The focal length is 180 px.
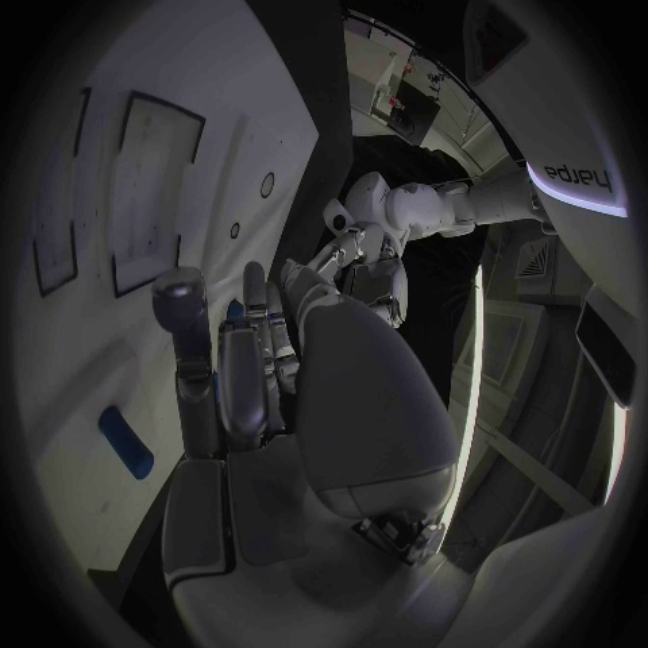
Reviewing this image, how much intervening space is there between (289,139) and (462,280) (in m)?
1.492

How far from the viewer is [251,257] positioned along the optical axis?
8.18 inches

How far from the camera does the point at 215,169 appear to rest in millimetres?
92

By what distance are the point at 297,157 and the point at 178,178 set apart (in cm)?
17.9

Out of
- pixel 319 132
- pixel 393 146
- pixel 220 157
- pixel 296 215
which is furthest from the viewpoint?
pixel 393 146

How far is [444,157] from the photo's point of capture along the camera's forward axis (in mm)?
992

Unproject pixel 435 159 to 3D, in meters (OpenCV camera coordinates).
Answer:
(0.901, -1.015, 1.016)

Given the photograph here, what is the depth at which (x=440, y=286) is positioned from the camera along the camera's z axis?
1.152 meters

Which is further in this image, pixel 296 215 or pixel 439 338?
pixel 439 338

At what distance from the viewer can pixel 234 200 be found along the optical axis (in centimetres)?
12.4

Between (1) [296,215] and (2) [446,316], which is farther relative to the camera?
(2) [446,316]

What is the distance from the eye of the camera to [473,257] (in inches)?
42.29

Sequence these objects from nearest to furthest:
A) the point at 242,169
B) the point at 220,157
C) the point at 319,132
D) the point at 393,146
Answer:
1. the point at 220,157
2. the point at 242,169
3. the point at 319,132
4. the point at 393,146

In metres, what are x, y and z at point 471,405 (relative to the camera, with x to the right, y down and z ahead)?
(1.637, 0.709, 1.463)

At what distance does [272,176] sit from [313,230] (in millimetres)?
348

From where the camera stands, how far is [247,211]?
150 millimetres

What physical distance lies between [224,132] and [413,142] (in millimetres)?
1686

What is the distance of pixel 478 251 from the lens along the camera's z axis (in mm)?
1062

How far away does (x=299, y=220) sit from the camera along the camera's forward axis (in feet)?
1.090

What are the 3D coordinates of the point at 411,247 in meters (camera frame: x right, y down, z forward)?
(0.633, -0.417, 1.118)

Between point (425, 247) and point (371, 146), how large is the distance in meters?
0.703

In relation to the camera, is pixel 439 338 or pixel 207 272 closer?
pixel 207 272

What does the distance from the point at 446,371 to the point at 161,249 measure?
5.379 ft
